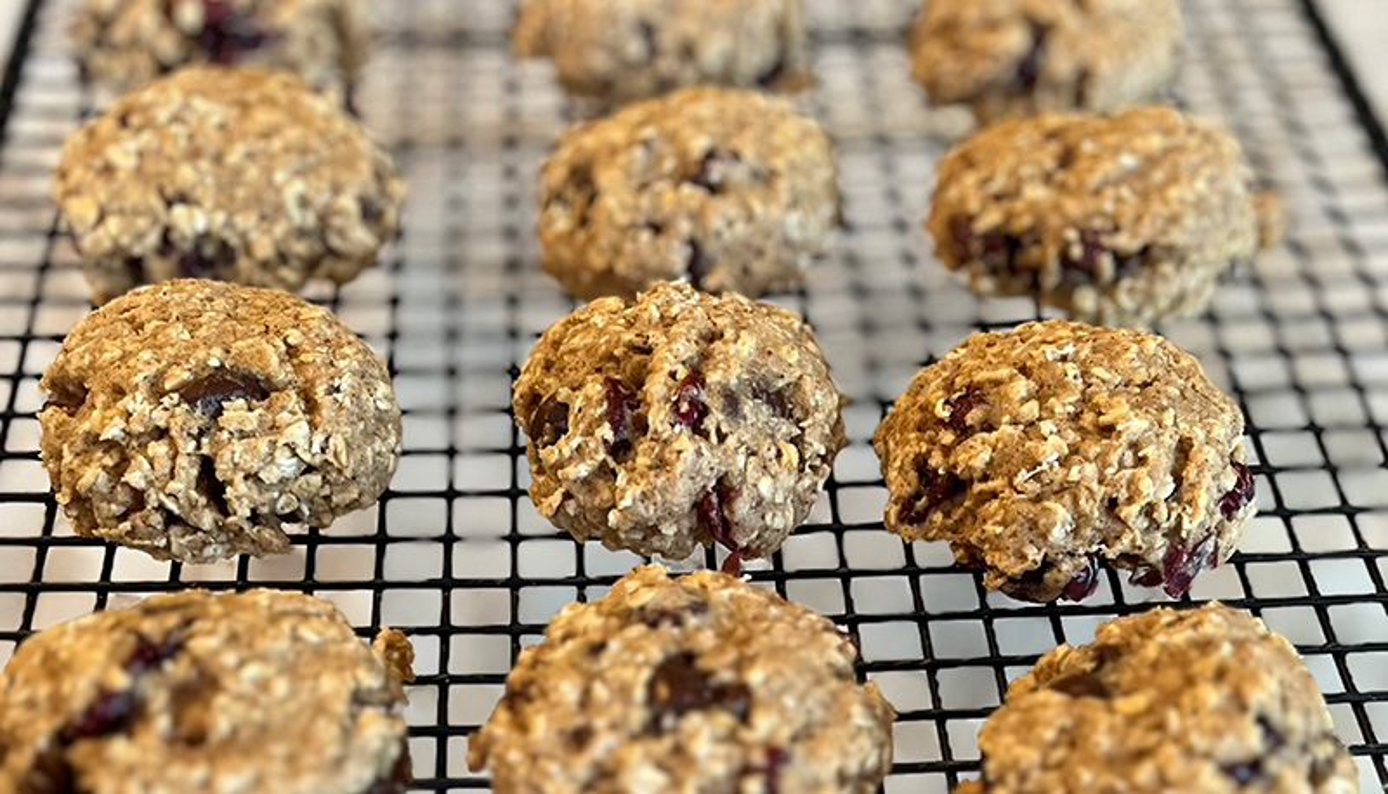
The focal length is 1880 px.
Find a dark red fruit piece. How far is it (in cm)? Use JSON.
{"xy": [691, 692], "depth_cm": 23.4}
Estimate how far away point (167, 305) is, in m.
0.28
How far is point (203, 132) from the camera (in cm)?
30.6
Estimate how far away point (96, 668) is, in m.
0.23
